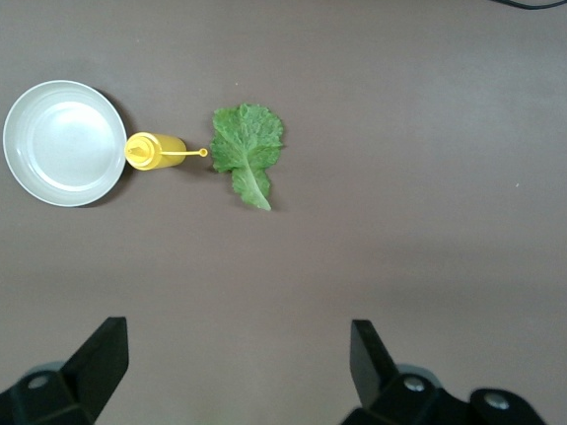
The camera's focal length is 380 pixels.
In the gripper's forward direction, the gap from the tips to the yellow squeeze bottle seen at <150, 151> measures 317 mm.
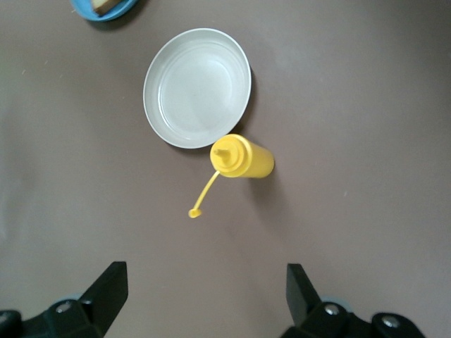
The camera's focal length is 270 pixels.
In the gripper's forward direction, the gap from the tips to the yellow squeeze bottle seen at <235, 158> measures 127 mm.
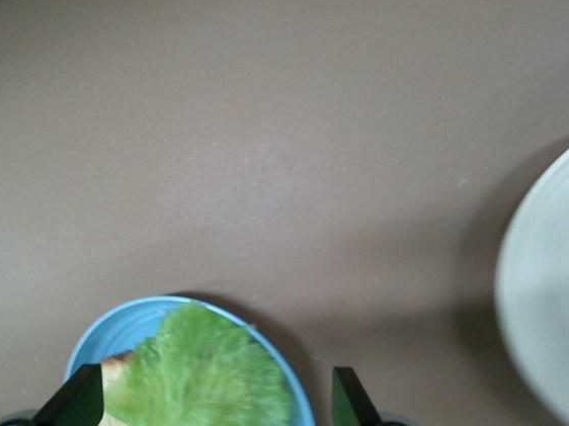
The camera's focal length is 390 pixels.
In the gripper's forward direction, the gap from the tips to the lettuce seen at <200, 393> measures 84 mm.
